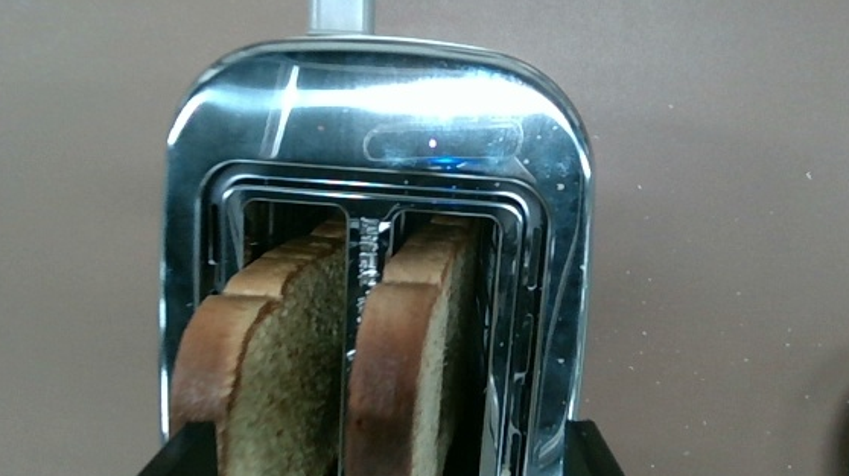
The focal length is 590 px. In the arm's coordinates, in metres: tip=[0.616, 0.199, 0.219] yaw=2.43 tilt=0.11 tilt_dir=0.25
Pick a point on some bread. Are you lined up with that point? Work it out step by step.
Bread: at (402, 405)
Where the gripper would land: (392, 433)
Offset right in the image ≈ 0.003 m
Offset up in the image ≈ 0.009 m
Image right, in the arm's axes = (cos(yaw), sin(yaw)) = (cos(2.43), sin(2.43)) = (-0.757, 0.653)
Image up, in the arm's axes = (-sin(yaw), cos(yaw)) = (-0.653, -0.757)
Move = offset right × image right + offset up × image up = 0.003 × (-0.757, 0.653) + 0.009 × (-0.653, -0.757) = (-0.008, -0.005) m
Goal = tip + move = (0.616, 0.199) + (-0.008, -0.005) = (0.608, 0.194) m
Length of the move = √((-0.008)² + (-0.005)²) = 0.009 m
Lined up (within 0.02 m)? 0.009 < 0.02, so yes
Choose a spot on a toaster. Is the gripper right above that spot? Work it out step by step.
Toaster: at (382, 134)
Where the gripper would land: (392, 433)
Offset right in the image ≈ -0.007 m
Offset up in the image ≈ 0.081 m
Image right, in the arm's axes = (cos(yaw), sin(yaw)) = (cos(2.43), sin(2.43)) = (-0.757, 0.653)
Image up, in the arm's axes = (-sin(yaw), cos(yaw)) = (-0.653, -0.757)
Move = offset right × image right + offset up × image up = -0.007 × (-0.757, 0.653) + 0.081 × (-0.653, -0.757) = (-0.048, -0.066) m
Goal = tip + move = (0.616, 0.199) + (-0.048, -0.066) = (0.568, 0.133) m
Length of the move = √((-0.048)² + (-0.066)²) = 0.082 m
Lined up (within 0.02 m)? 0.082 ≥ 0.02, so no
